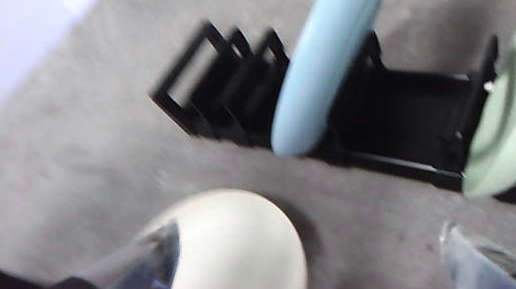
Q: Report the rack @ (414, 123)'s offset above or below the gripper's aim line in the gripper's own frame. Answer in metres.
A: Down 0.06 metres.
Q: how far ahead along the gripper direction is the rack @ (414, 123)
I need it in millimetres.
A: Approximately 298 millimetres.
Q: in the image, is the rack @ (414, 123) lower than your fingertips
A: No.
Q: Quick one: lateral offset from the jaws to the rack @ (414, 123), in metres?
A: Right 0.10 metres.
